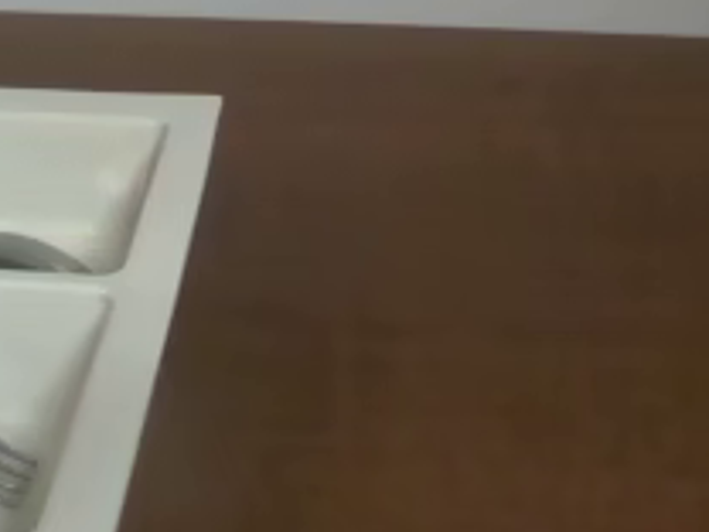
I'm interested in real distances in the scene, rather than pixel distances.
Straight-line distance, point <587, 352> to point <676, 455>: five centimetres.
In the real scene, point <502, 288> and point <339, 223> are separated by seven centimetres, point to point.
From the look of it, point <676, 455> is thirty-five centimetres from the camera.
